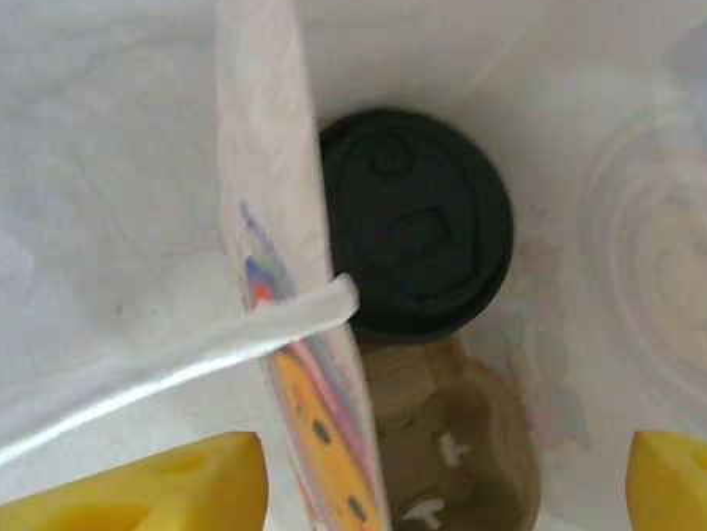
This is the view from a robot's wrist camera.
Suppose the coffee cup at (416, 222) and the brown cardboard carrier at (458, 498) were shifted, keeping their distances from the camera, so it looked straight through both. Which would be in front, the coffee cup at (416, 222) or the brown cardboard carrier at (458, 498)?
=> The coffee cup
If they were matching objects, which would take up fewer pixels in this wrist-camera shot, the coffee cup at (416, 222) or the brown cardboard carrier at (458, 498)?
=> The brown cardboard carrier
